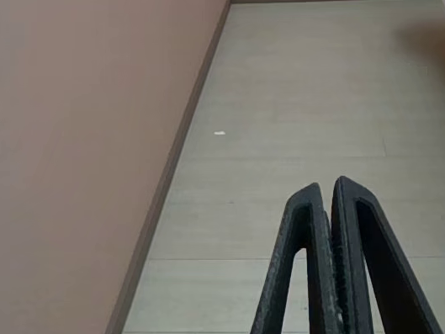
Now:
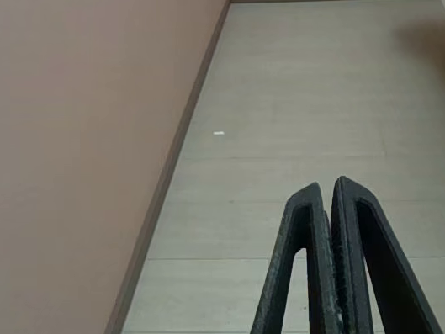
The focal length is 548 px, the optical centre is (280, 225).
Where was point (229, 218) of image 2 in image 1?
[229, 218]
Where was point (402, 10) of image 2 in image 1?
[402, 11]
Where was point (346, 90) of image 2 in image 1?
[347, 90]
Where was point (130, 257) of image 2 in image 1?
[131, 256]
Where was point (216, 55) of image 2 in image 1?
[217, 56]
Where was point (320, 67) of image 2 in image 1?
[321, 68]
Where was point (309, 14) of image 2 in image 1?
[309, 15]
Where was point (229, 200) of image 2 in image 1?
[229, 200]
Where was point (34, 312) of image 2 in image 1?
[35, 312]
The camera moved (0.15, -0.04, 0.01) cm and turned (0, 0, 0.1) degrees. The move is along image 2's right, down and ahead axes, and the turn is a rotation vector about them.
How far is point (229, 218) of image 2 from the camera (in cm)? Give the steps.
Match in image 1: (229, 218)
Lens distortion: small
With the camera's turn undone = (229, 218) rotated by (0, 0, -0.1) degrees = (229, 218)
Shift in x = 229 − 229 = 0 px, too small to triangulate
Depth by eye ≈ 123.9 cm
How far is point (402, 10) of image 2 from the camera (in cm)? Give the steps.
Match in image 1: (402, 11)
Lens distortion: small
With the camera's turn undone = (402, 11) rotated by (0, 0, -0.1) degrees = (402, 11)
Shift in y = 11 − 10 = 1 px, too small to triangulate
Depth by eye ≈ 222.5 cm
